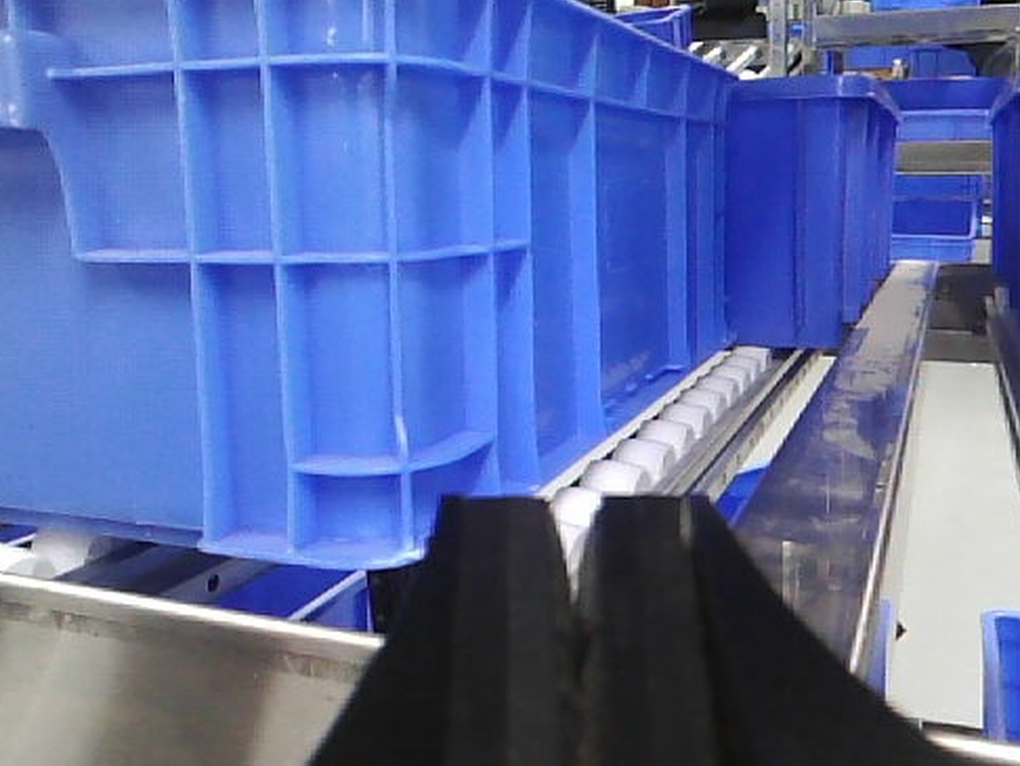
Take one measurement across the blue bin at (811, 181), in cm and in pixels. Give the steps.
Actual span ≈ 16.9 cm
Edge pixels: (811, 76), (811, 347)
Span in the image = 347 - 76 = 271 px
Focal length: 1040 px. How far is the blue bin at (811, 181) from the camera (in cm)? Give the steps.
Depth = focal length * actual span / span in the image = 1040 * 16.9 / 271 = 64.9 cm
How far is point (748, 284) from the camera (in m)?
0.656
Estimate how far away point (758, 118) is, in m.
0.640
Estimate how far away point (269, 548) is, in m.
0.283
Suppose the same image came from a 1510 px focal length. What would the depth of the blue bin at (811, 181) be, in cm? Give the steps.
Depth = focal length * actual span / span in the image = 1510 * 16.9 / 271 = 94.2 cm
